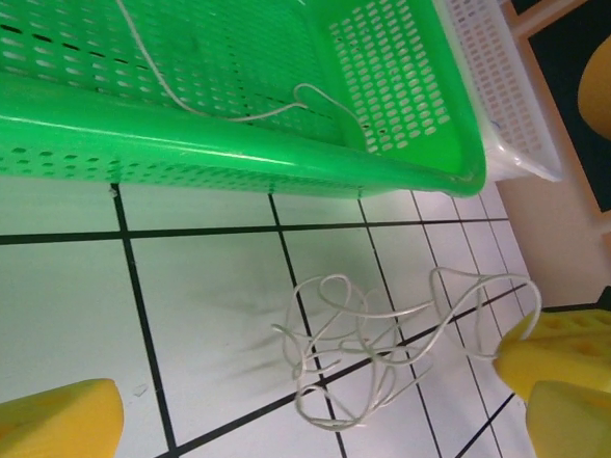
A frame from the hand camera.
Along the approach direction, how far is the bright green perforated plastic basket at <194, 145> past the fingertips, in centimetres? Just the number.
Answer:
4.4
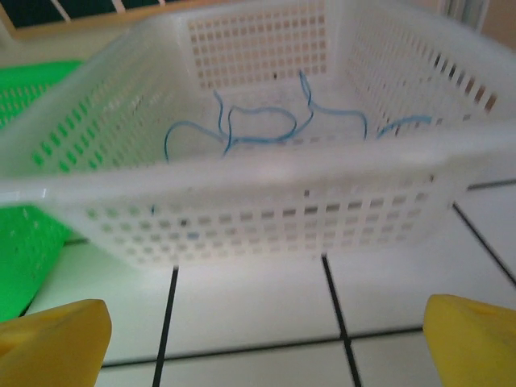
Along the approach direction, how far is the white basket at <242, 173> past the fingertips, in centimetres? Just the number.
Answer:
3.7
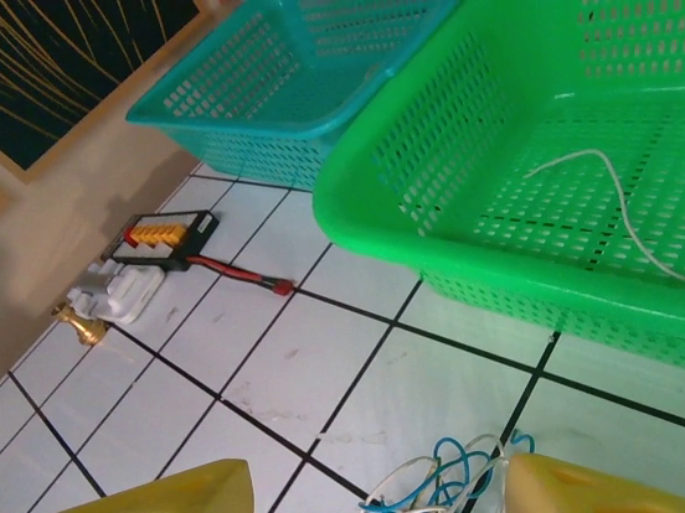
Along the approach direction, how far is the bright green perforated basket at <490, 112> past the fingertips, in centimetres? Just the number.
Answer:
31.0
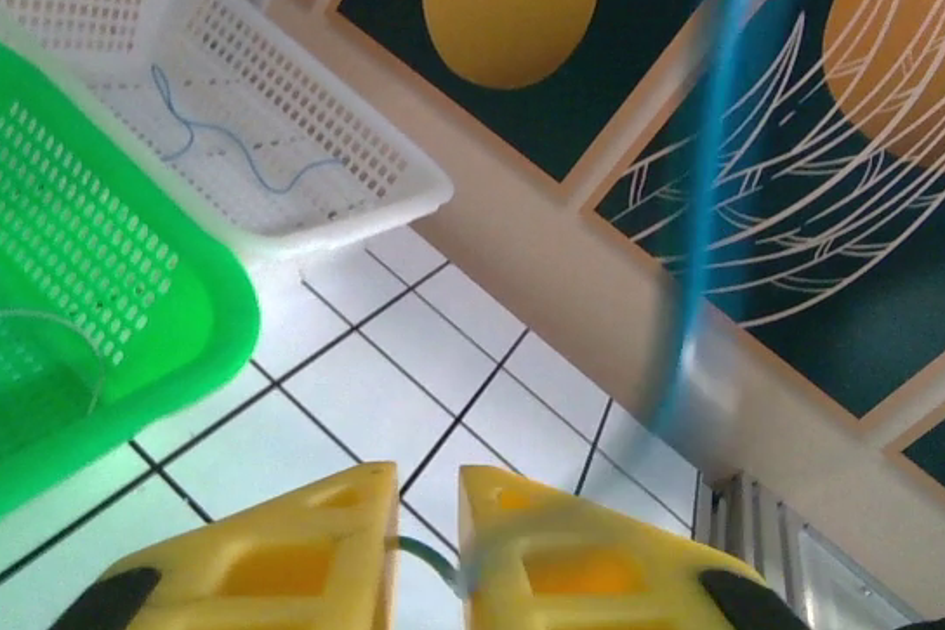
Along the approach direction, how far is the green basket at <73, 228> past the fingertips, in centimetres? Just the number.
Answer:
24.6
